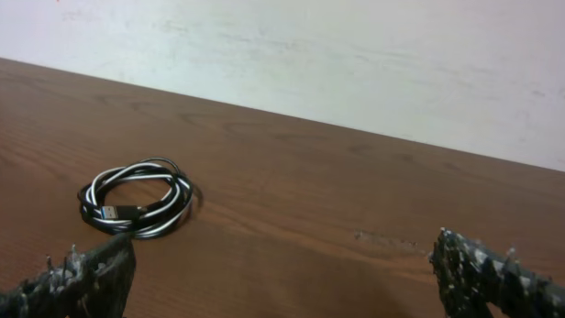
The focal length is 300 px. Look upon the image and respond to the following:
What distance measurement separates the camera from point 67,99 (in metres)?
0.592

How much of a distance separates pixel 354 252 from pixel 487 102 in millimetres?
404

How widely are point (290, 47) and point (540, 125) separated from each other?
0.470 metres

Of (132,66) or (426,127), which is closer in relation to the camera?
(426,127)

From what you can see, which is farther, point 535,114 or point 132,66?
point 132,66

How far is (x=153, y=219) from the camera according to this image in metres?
0.316

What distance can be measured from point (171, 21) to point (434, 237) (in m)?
0.606

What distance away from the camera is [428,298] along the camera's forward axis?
0.957 feet

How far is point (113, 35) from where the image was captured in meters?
0.645

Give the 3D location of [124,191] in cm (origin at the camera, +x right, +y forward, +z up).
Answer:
(-20.2, 37.6, -4.1)

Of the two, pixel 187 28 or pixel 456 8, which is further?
pixel 187 28

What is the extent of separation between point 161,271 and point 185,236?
0.047 m

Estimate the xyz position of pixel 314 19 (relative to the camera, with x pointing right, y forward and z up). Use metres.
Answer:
(0.057, 0.535, 0.252)

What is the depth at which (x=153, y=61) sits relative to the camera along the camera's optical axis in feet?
2.136

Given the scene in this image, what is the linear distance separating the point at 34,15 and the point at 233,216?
0.725 meters

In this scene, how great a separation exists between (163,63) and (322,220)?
505mm

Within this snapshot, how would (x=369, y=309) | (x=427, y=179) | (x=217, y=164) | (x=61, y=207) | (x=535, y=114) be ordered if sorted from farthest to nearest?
1. (x=535, y=114)
2. (x=427, y=179)
3. (x=217, y=164)
4. (x=61, y=207)
5. (x=369, y=309)

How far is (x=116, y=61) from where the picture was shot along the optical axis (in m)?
0.675

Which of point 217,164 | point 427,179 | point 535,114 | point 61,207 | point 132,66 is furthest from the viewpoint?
point 132,66

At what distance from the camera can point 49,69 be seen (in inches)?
28.61

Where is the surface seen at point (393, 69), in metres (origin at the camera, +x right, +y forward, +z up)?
(0.201, 0.542, 0.164)

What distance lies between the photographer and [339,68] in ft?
1.849

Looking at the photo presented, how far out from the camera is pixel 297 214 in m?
0.375
